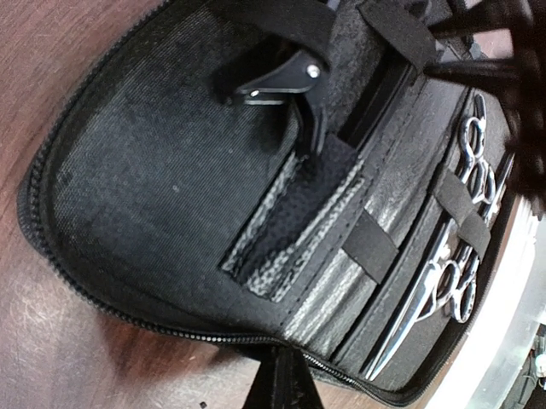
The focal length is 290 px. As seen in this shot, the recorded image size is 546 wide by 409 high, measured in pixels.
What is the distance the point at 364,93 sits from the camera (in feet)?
0.325

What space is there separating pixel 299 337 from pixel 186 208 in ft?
0.212

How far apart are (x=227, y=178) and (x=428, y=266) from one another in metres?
0.106

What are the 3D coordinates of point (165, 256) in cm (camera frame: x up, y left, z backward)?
(-1.2, 3.3, -7.8)

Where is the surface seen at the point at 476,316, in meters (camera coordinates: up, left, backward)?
(-0.089, -0.170, -0.198)

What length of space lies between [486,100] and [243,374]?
205mm

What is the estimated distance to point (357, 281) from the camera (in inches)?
4.36

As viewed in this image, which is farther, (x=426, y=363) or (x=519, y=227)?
(x=519, y=227)

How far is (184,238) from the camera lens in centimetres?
7.9

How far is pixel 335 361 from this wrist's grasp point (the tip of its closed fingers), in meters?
0.036

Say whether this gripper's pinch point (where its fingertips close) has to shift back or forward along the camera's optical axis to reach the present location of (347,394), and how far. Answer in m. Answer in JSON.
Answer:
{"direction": "forward", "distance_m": 0.037}

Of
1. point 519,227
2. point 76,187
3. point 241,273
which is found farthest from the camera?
point 519,227

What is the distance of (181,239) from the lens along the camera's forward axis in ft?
0.260

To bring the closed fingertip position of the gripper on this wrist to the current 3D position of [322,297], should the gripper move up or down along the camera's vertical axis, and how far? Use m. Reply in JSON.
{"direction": "up", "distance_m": 0.021}

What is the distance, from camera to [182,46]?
70mm

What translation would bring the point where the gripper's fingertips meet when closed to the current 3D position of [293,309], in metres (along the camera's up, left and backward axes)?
(0.018, -0.004, -0.006)

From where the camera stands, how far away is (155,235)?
0.249ft

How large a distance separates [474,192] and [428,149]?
5.0 centimetres

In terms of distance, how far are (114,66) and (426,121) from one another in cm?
12.4

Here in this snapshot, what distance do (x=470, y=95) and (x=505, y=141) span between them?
0.064 meters

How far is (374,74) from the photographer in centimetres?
9.9

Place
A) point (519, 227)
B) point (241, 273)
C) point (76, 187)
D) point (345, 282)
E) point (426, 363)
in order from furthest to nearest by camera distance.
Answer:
1. point (519, 227)
2. point (426, 363)
3. point (345, 282)
4. point (241, 273)
5. point (76, 187)

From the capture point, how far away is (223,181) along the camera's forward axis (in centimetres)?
8.2

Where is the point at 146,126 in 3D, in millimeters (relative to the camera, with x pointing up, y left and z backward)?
(23, 36, -70)

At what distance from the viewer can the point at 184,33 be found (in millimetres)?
69

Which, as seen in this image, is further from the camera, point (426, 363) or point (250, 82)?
point (426, 363)

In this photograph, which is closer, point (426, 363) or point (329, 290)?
point (329, 290)
